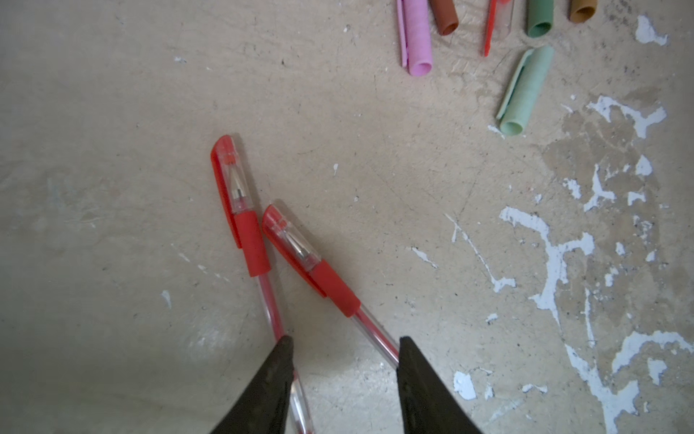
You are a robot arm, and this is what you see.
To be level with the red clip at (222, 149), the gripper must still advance 2.2 inches.
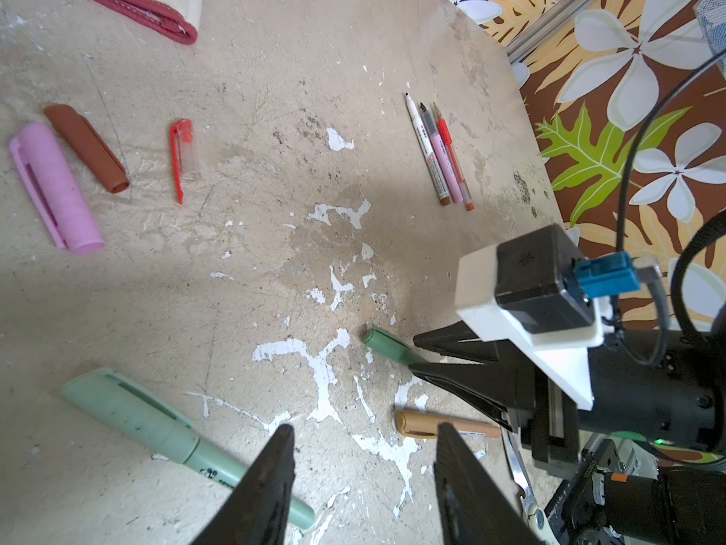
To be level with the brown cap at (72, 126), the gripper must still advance 3.9 inches.
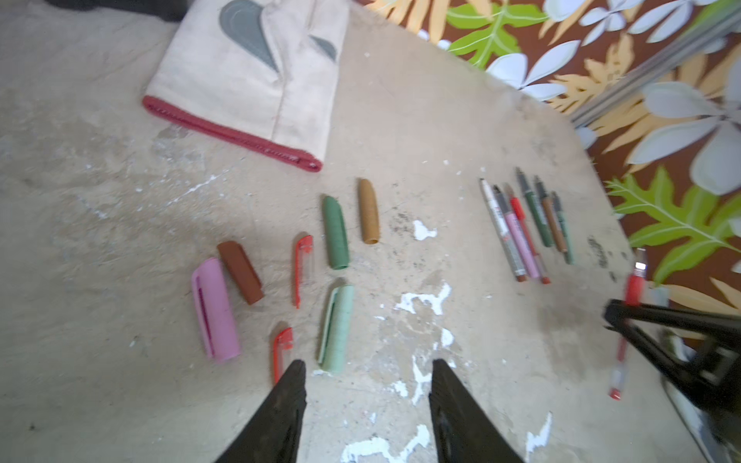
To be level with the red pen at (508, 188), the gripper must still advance 11.7 inches.
